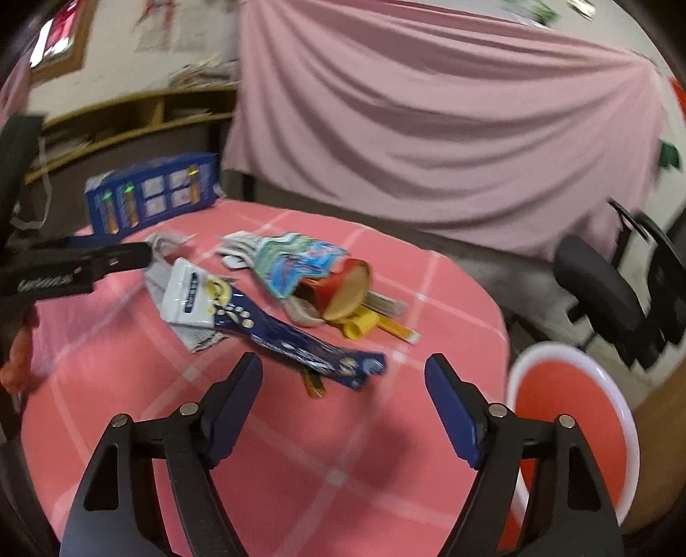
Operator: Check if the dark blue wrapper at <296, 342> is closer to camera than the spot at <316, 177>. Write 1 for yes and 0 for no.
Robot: 1
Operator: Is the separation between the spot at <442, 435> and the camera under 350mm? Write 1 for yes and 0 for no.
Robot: 1
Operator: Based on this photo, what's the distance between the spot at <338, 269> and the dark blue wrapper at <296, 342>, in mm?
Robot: 64mm
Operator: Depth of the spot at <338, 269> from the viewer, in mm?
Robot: 188mm
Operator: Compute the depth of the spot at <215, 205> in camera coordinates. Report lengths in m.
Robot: 0.344m
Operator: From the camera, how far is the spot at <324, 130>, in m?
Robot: 0.915m
